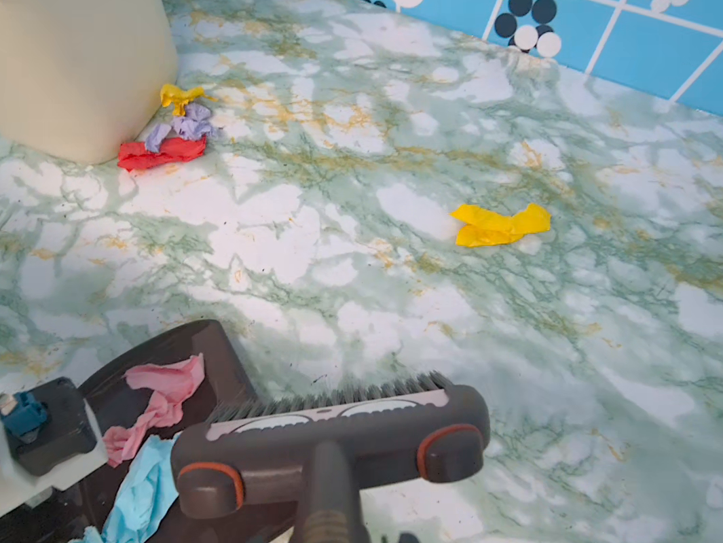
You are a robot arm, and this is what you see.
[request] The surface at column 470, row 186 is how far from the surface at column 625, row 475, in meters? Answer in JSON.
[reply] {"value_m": 0.256}
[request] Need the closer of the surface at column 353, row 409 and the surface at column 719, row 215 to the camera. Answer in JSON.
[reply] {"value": "surface at column 353, row 409"}
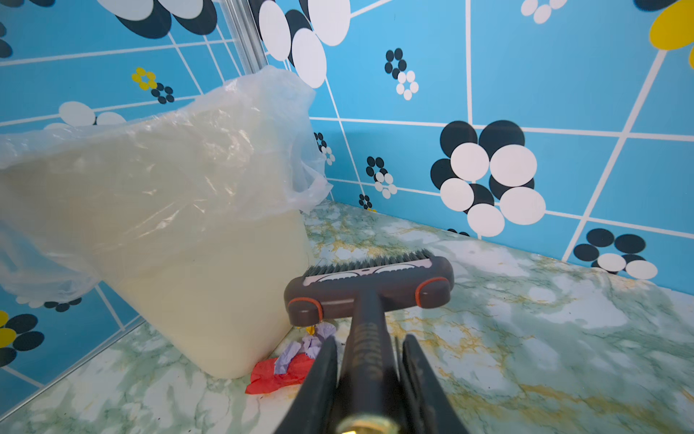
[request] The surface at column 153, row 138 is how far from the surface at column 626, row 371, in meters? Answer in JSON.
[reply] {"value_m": 0.436}
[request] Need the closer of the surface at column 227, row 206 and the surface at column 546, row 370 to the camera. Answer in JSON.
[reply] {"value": "surface at column 227, row 206"}
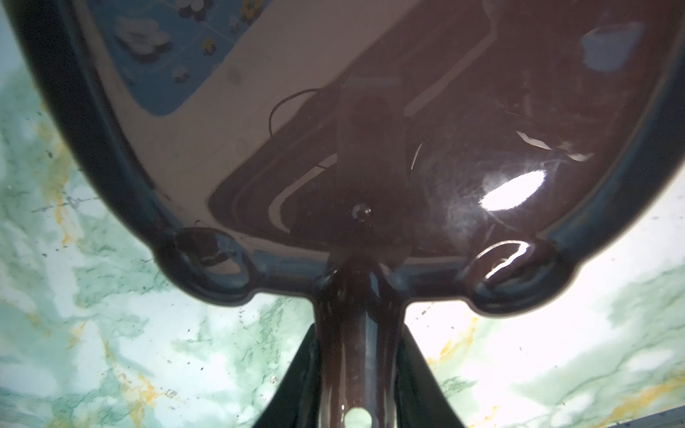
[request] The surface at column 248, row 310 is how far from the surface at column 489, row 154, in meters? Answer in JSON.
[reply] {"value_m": 0.123}
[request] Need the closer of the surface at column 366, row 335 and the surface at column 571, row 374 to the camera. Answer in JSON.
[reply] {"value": "surface at column 366, row 335"}
